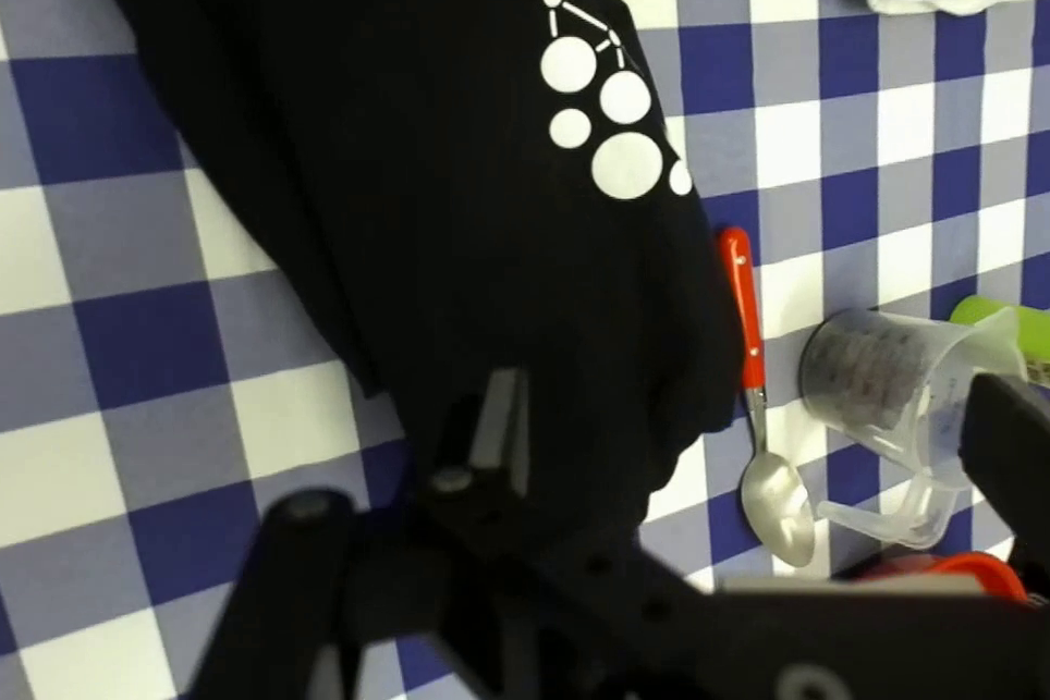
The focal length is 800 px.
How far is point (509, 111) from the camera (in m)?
0.286
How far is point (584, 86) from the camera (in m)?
0.296
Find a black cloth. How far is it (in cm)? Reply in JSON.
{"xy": [346, 34], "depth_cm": 25.5}
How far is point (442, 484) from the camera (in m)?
0.113
